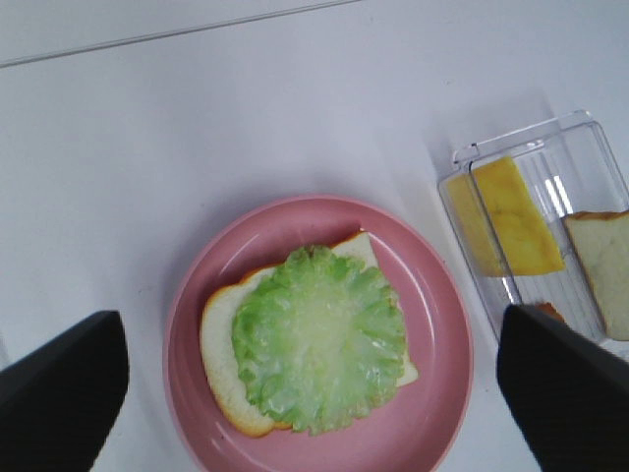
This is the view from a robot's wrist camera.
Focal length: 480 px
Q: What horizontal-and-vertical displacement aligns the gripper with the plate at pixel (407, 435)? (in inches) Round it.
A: right: 3, then down: 8
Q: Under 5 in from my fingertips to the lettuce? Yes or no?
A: No.
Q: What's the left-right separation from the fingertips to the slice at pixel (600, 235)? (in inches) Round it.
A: right: 9
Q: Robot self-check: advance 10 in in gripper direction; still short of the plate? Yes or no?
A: No.
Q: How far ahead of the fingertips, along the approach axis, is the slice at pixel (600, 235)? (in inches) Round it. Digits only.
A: 10
